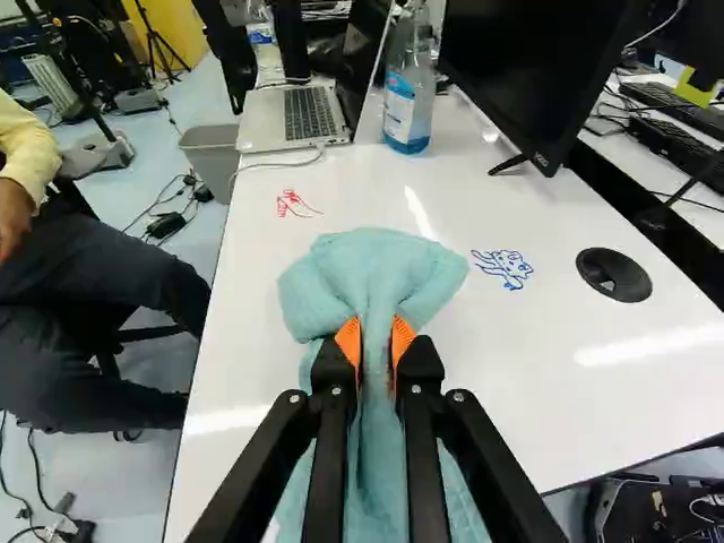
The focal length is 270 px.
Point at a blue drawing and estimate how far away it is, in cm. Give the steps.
Location: (502, 266)
Opposite edges: (485, 250), (526, 281)
Size in pixels = √((526 - 485)² + (281 - 250)²) = 51 px
Real size ≈ 6.5 cm
Distance = focal length · real size / size in pixels = 270 · 6.5 / 51 = 34.4 cm
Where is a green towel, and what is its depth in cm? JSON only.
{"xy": [379, 266], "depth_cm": 18.2}
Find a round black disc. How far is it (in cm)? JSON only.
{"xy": [612, 276], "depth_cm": 33.9}
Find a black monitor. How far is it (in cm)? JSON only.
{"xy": [532, 67], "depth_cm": 40.2}
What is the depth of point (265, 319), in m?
0.304
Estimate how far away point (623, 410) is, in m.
0.246
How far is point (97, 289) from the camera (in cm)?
61.3
